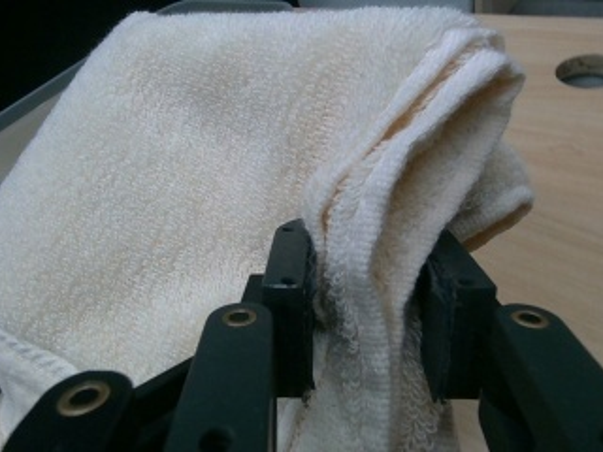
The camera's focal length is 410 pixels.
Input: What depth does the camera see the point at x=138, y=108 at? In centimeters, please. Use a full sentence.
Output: Looking through the camera, the point at x=138, y=108 is about 11.5 centimeters away.
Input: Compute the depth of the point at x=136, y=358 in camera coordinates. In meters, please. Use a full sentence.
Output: Seen from the camera, the point at x=136, y=358 lies at a depth of 0.099 meters.
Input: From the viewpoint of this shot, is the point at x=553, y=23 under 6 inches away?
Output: No
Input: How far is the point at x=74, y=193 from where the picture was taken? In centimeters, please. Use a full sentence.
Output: From the viewpoint of this photo, the point at x=74, y=193 is 11.7 centimeters away.
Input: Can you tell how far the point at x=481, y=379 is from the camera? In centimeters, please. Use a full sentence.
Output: Relative to the camera, the point at x=481, y=379 sits at a depth of 7.4 centimeters.
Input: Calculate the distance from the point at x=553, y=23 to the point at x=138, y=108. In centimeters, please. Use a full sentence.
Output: In the real scene, the point at x=553, y=23 and the point at x=138, y=108 are separated by 41.4 centimeters, point to point.
